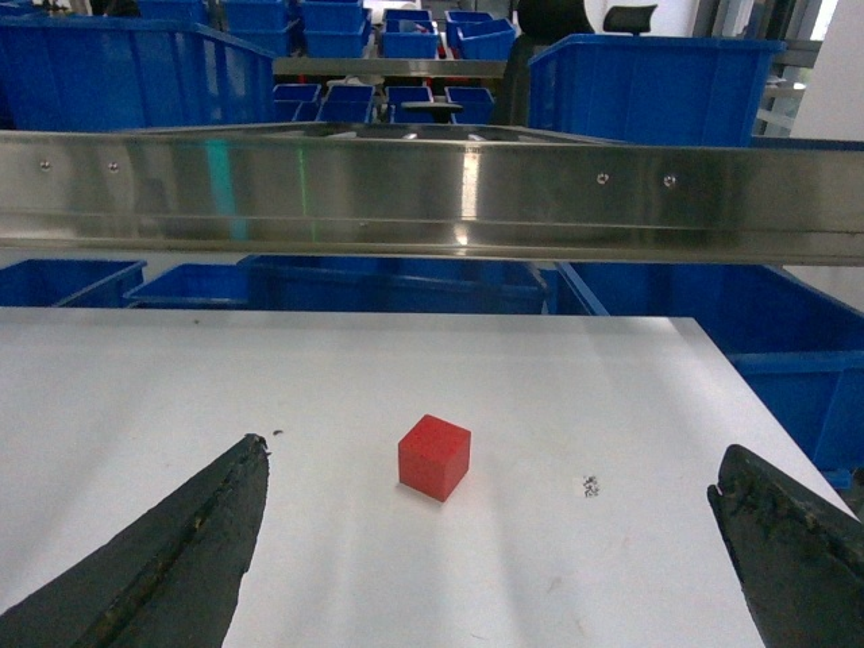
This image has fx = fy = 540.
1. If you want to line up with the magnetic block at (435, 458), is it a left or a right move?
left
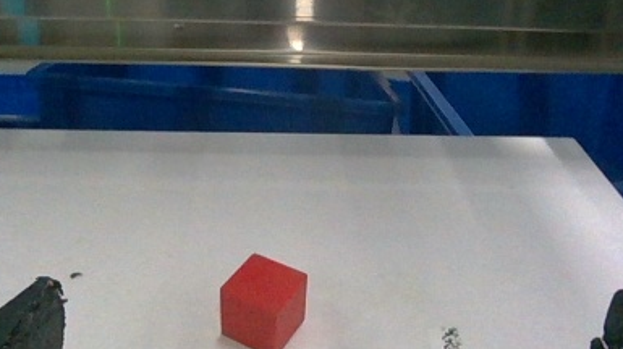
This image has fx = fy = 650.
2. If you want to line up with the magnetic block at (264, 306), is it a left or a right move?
left
